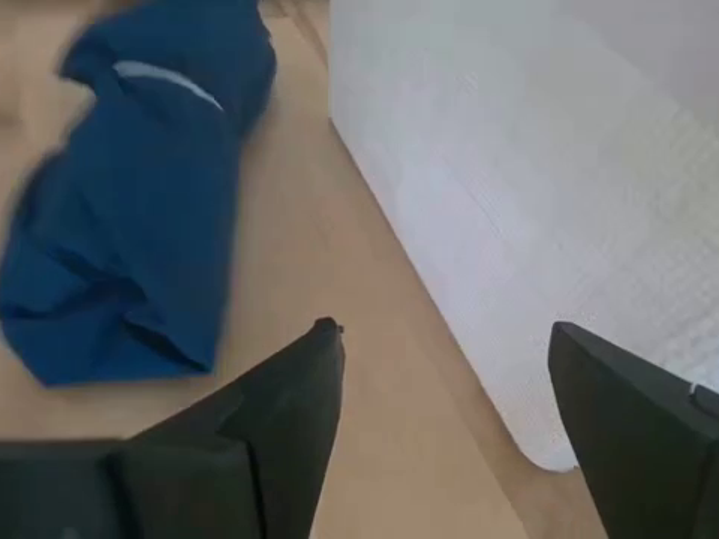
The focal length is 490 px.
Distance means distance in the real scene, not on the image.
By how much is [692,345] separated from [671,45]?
0.090 metres

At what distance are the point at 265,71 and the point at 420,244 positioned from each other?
191mm

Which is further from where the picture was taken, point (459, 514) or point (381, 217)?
point (381, 217)

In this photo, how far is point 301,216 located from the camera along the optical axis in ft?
1.125

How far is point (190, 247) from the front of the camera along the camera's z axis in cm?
24.2

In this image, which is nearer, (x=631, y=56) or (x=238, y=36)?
(x=631, y=56)

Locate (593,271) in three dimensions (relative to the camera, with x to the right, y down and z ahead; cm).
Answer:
(8.8, 0.1, 17.3)

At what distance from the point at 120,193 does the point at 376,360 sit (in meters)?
0.156

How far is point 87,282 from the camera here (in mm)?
215

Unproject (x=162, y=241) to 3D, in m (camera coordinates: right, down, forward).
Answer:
(-0.089, -0.013, 0.229)

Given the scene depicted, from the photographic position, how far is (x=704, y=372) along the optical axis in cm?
14.4

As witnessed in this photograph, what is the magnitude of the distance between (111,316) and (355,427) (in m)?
0.128

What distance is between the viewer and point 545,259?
19.7 cm

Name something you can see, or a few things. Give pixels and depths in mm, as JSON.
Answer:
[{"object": "bin wall", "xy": [602, 195], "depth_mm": 160}, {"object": "cloth", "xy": [137, 225], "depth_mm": 225}]

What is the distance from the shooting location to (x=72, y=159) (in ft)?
0.802

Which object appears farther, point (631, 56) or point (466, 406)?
point (466, 406)

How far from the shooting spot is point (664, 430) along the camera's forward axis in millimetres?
63

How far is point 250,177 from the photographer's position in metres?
0.359
